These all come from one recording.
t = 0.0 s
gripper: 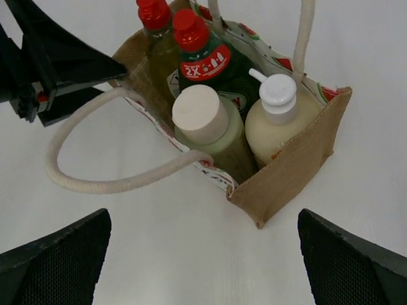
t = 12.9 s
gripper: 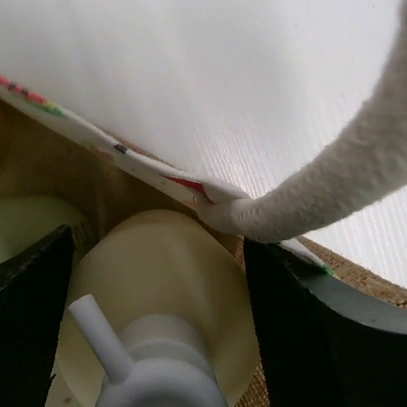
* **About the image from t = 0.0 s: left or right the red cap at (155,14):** Left
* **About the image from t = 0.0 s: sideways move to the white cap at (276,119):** Right: 0.06 m
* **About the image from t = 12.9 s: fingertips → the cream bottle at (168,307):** 0.03 m
